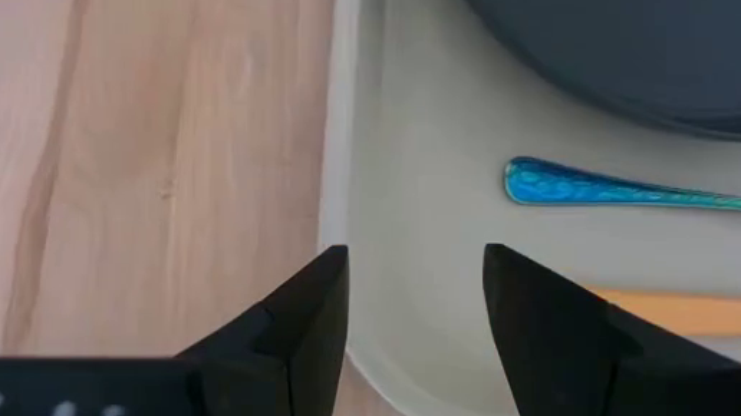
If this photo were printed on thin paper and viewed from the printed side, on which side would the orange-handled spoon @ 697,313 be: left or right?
right
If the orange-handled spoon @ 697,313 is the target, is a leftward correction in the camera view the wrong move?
yes
